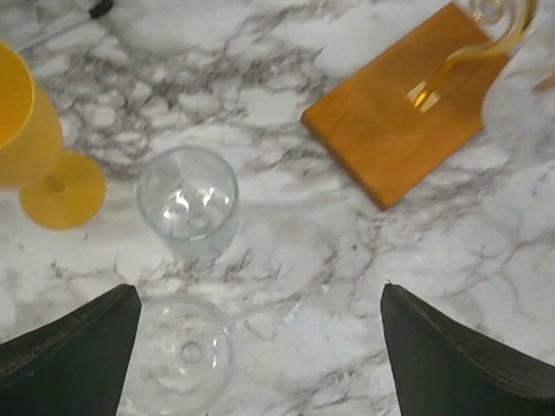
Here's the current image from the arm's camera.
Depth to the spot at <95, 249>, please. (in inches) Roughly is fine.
It's 16 in away.
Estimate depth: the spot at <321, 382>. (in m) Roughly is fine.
The depth is 0.39 m.
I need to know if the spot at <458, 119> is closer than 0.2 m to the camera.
No.
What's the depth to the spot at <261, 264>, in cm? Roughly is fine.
Depth: 42 cm.
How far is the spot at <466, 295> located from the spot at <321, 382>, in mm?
Roughly 156 mm.
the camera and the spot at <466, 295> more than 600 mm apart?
No.
